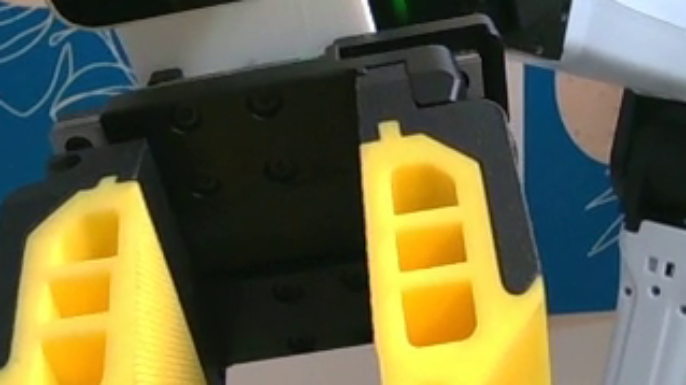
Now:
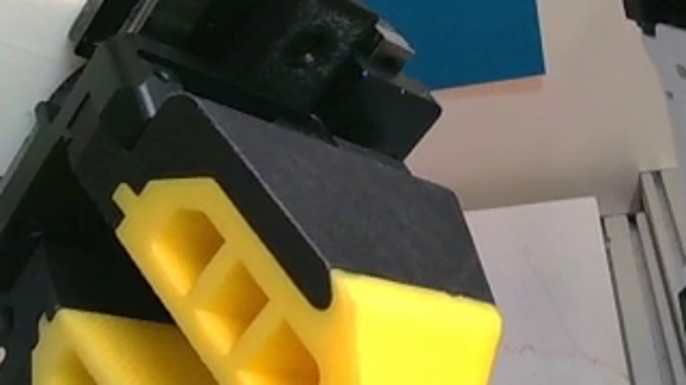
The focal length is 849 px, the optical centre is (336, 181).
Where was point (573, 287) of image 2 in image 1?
out of view
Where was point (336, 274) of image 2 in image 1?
moved
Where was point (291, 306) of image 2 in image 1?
moved
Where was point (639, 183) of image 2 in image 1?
out of view
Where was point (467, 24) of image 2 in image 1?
hidden
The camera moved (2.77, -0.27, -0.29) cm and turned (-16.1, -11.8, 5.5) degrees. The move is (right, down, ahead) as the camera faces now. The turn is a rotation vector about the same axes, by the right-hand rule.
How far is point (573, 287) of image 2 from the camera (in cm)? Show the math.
Match in image 1: out of view, so can't triangulate
Estimated depth ≈ 73.0 cm
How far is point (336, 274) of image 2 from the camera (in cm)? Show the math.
Match in image 1: it moved, so can't triangulate
Estimated depth ≈ 10.6 cm
